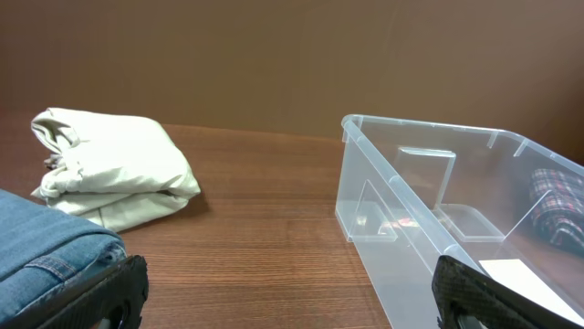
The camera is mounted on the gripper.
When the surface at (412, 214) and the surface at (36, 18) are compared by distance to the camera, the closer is the surface at (412, 214).
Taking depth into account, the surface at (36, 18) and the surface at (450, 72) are 752 mm apart.
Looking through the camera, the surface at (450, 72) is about 612 mm away.
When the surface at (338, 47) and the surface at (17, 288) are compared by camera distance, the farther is the surface at (338, 47).
